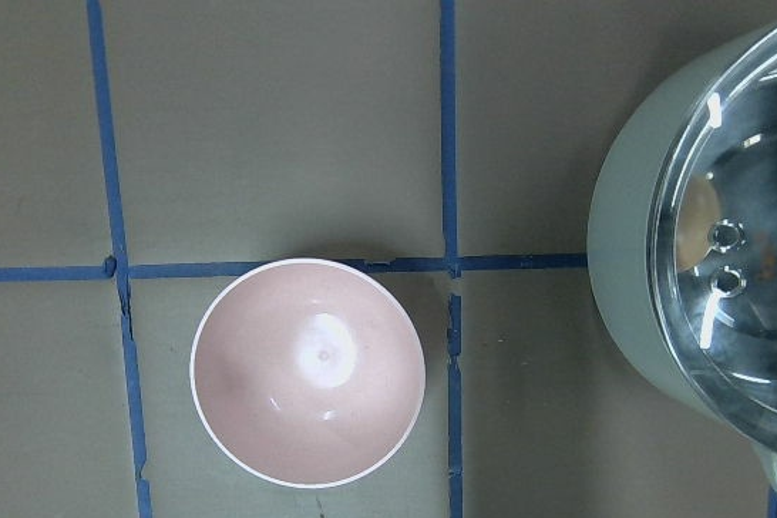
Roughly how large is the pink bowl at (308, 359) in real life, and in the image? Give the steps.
True size: about 14.8 cm
Edge pixels: (191, 373), (424, 373)
Size in the image = 424 - 191 = 233 px
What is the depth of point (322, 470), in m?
0.434
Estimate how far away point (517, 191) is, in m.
0.455
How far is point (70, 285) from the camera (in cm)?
47.6
